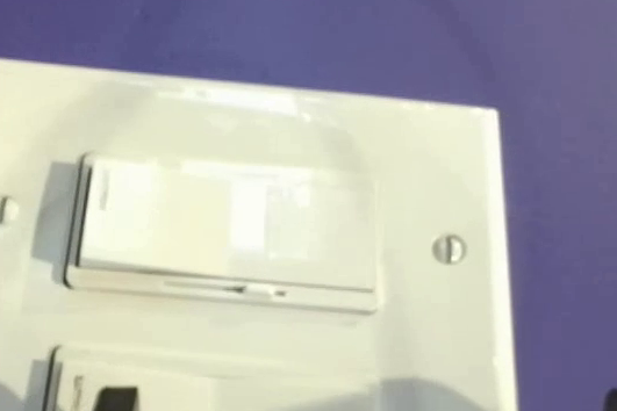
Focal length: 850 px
(1) I need the length of the light switch at (x=200, y=229). I need it in cm.
Solution: 6.5 cm
(2) Tell me the distance from the viewpoint to the light switch at (x=200, y=229). I need it in cm.
Solution: 18.3 cm
(3) What's the camera depth reading for the white wall plate at (x=287, y=246)? I need it in cm.
Solution: 18.3 cm
